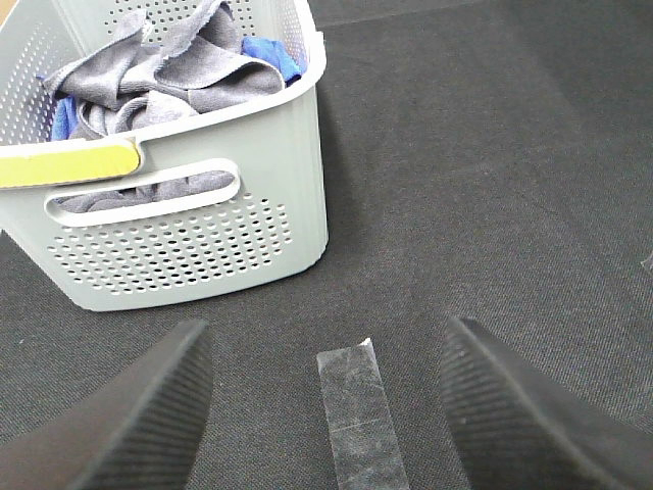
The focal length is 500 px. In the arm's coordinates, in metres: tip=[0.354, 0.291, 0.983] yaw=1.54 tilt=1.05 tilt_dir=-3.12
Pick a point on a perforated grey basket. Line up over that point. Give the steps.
Perforated grey basket: pixel (256, 194)
Where the gripper would land: below the picture
Gap right in the picture ≈ -0.057 m
Gap up in the picture ≈ 0.184 m
Picture right, in the arm's axes = (cos(yaw), sin(yaw)) = (cos(1.54), sin(1.54)) = (0.031, 1.000)
Picture up, in the arm's axes = (-sin(yaw), cos(yaw)) = (-1.000, 0.031)
Move = gap right · picture right + gap up · picture up = -0.057 · (0.031, 1.000) + 0.184 · (-1.000, 0.031) = (-0.186, -0.051) m
Target = tip + move = (0.354, 0.291) + (-0.186, -0.051) = (0.168, 0.240) m
Length of the move = √((-0.186)² + (-0.051)²) = 0.193 m
Lined up before moving (within 0.02 m)? 0.193 ≥ 0.02, so no
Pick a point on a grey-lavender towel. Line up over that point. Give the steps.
Grey-lavender towel: pixel (167, 77)
Where the gripper would land: below the picture
Gap right in the picture ≈ -0.153 m
Gap up in the picture ≈ 0.341 m
Picture right, in the arm's axes = (cos(yaw), sin(yaw)) = (cos(1.54), sin(1.54)) = (0.031, 1.000)
Picture up, in the arm's axes = (-sin(yaw), cos(yaw)) = (-1.000, 0.031)
Move = gap right · picture right + gap up · picture up = -0.153 · (0.031, 1.000) + 0.341 · (-1.000, 0.031) = (-0.346, -0.142) m
Target = tip + move = (0.354, 0.291) + (-0.346, -0.142) = (0.008, 0.149) m
Length of the move = √((-0.346)² + (-0.142)²) = 0.374 m
Lined up before moving (within 0.02 m)? 0.374 ≥ 0.02, so no
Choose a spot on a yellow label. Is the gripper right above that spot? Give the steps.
Yellow label: pixel (66, 163)
Where the gripper would land: below the picture
Gap right in the picture ≈ -0.152 m
Gap up in the picture ≈ 0.156 m
Picture right, in the arm's axes = (cos(yaw), sin(yaw)) = (cos(1.54), sin(1.54)) = (0.031, 1.000)
Picture up, in the arm's axes = (-sin(yaw), cos(yaw)) = (-1.000, 0.031)
Move = gap right · picture right + gap up · picture up = -0.152 · (0.031, 1.000) + 0.156 · (-1.000, 0.031) = (-0.161, -0.147) m
Target = tip + move = (0.354, 0.291) + (-0.161, -0.147) = (0.193, 0.144) m
Length of the move = √((-0.161)² + (-0.147)²) = 0.218 m
Lined up (within 0.02 m)? 0.218 ≥ 0.02, so no
